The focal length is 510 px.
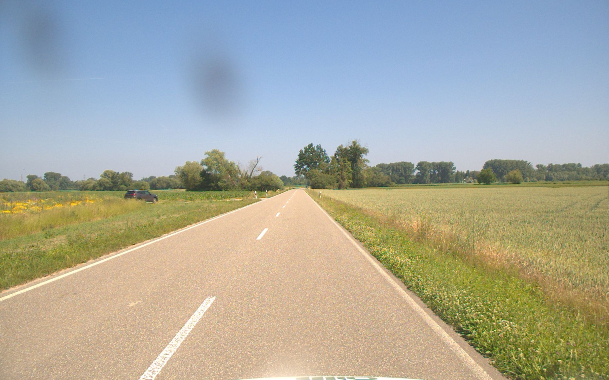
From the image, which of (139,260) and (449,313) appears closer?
(449,313)

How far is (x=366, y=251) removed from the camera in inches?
488

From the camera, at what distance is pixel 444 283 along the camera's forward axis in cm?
723

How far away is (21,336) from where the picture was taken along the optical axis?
526 cm

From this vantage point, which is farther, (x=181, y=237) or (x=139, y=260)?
(x=181, y=237)

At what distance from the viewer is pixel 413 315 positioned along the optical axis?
6245 mm

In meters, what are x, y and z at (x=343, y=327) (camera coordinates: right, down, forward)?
(0.39, 1.50, 5.75)

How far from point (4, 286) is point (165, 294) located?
101 inches

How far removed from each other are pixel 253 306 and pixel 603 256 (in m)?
9.37

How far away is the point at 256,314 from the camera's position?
6188 millimetres

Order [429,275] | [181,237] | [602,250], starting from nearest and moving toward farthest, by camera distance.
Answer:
[429,275] → [602,250] → [181,237]

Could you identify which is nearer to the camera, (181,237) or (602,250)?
(602,250)

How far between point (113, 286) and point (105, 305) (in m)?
1.37

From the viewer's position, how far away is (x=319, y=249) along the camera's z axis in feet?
41.6

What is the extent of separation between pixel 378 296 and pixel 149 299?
10.4 feet

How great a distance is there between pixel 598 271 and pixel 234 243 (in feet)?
28.9

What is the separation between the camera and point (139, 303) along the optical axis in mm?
6807

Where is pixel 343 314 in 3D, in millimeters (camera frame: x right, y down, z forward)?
(416, 1476, 6224)

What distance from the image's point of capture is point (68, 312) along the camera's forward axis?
248 inches

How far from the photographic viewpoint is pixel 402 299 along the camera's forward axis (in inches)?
278

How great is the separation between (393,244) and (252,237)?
5220 mm

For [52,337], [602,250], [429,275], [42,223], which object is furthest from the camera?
[42,223]

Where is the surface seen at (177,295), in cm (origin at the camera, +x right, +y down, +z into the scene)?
(-188, 147, 729)
